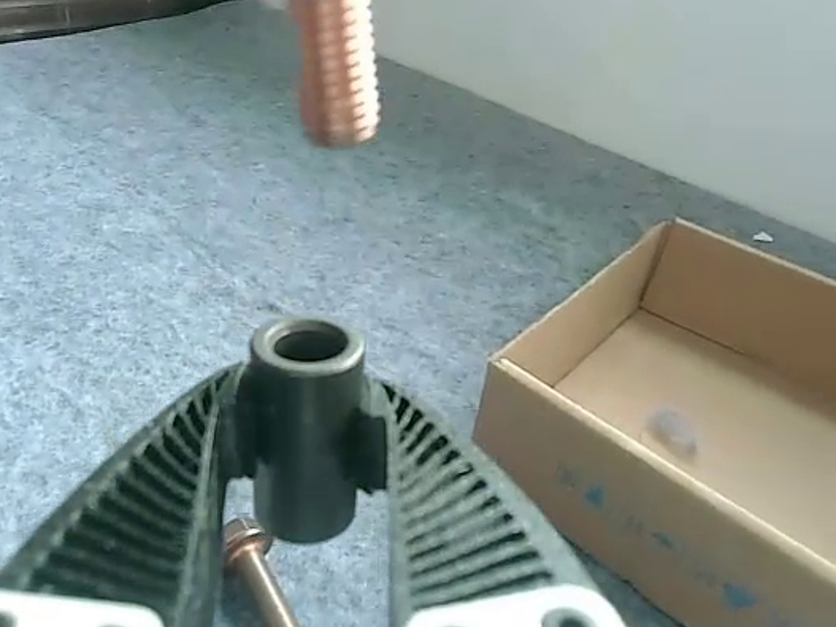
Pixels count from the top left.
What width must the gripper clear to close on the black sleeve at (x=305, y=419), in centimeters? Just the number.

2.3

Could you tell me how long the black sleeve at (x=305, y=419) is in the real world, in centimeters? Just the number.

3.7

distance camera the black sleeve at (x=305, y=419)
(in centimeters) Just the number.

10.7

